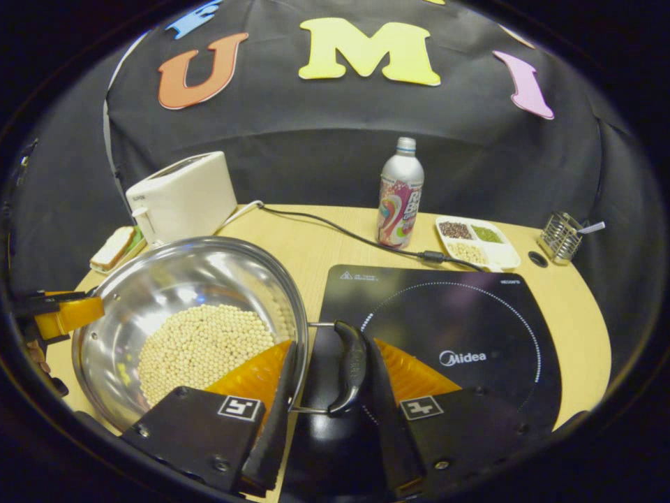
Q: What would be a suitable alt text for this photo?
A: A gripper holds the handle of a metal pan of small pale beads or beans on a tabletop with kitchen items.
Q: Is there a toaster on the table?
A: Yes, a toaster stands toward the back left of the table.
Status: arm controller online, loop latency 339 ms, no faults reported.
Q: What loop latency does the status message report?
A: The reported loop latency is 339 ms.
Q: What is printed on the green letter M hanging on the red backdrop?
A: The backdrop is black rather than red, and the M is a plain yellow letter with nothing visibly printed on it.
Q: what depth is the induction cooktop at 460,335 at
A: ~189 millimetres.
